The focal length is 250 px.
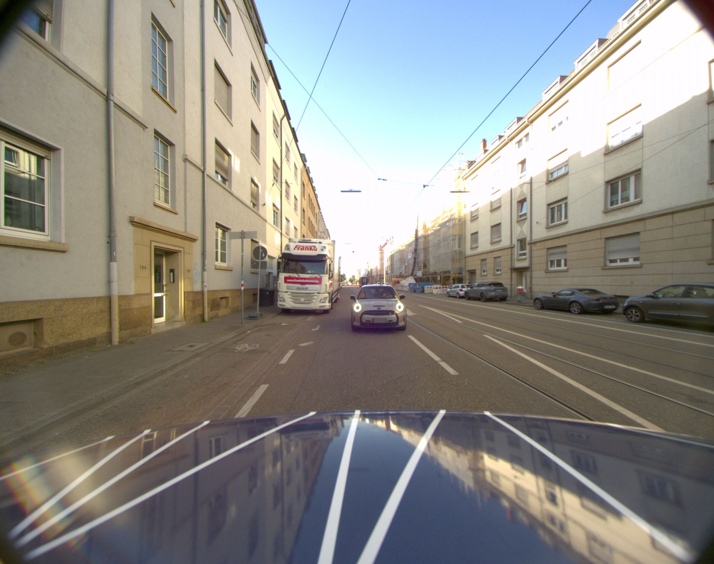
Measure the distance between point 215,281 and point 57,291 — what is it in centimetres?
546

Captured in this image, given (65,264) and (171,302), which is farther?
(171,302)

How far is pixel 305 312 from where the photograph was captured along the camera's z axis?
14039 millimetres

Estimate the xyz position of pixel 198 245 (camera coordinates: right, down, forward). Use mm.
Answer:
(-5610, -1270, 8939)

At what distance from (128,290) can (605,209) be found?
71.5 feet

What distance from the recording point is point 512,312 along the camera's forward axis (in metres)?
13.6

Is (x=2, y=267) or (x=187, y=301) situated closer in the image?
(x=2, y=267)

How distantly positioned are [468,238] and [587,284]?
16.2m

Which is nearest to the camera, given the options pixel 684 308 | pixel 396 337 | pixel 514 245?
pixel 396 337

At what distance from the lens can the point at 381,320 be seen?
718 cm

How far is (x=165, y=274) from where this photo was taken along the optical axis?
7.82 m

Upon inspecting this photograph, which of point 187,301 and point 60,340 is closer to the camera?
point 60,340

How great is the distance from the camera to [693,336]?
7.84m

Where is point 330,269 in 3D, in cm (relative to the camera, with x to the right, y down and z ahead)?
(-126, -56, 1184)

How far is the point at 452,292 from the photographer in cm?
2616

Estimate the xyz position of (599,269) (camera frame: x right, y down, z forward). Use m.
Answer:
(14.20, -0.72, 14.62)

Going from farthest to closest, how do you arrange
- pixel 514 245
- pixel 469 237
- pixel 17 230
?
pixel 469 237 → pixel 514 245 → pixel 17 230

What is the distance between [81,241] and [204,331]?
387cm

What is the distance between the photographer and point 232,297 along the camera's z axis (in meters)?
11.5

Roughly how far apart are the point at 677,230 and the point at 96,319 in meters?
20.8

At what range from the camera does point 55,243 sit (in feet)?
15.0

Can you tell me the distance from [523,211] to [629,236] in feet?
32.5

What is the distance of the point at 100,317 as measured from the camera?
17.6 feet
